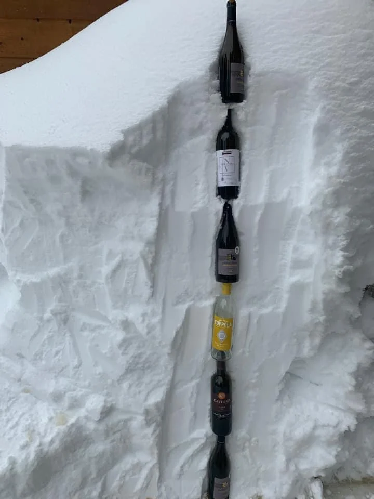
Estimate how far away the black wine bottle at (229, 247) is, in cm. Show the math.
Endpoints: (227, 201), (227, 283)
Actual size ≈ 20.1 cm
Size in pixels = 283 - 201 = 82 px
Focal length ≈ 370 px
Depth = focal length · actual size / size in pixels = 370 · 20.1 / 82 = 90.7 cm
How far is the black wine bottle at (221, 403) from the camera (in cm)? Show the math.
Endpoints: (221, 361), (221, 436)
Actual size ≈ 19.6 cm
Size in pixels = 436 - 361 = 75 px
Depth = focal length · actual size / size in pixels = 370 · 19.6 / 75 = 96.7 cm
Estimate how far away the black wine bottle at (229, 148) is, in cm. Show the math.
Endpoints: (228, 108), (229, 200)
Actual size ≈ 21.8 cm
Size in pixels = √((229 - 228)² + (200 - 108)²) = 92 px
Depth = focal length · actual size / size in pixels = 370 · 21.8 / 92 = 87.7 cm
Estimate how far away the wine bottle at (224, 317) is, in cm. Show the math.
Endpoints: (225, 283), (221, 360)
Actual size ≈ 19.2 cm
Size in pixels = √((225 - 221)² + (360 - 283)²) = 77 px
Depth = focal length · actual size / size in pixels = 370 · 19.2 / 77 = 92.3 cm
